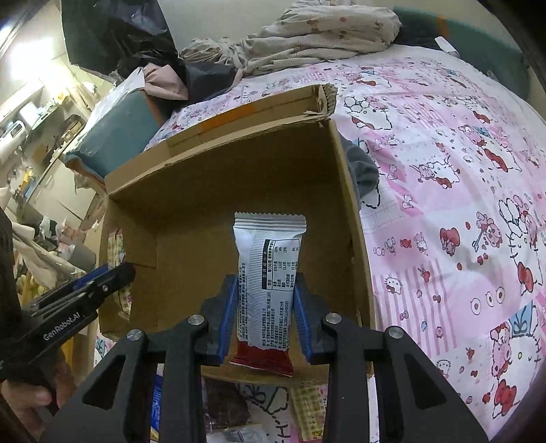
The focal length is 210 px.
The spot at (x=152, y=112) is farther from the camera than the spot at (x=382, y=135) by 0.409 m.
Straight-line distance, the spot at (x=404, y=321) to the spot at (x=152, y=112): 0.983 m.
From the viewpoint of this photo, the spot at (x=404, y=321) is 0.157 m away.
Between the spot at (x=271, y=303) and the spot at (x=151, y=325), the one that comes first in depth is the spot at (x=271, y=303).
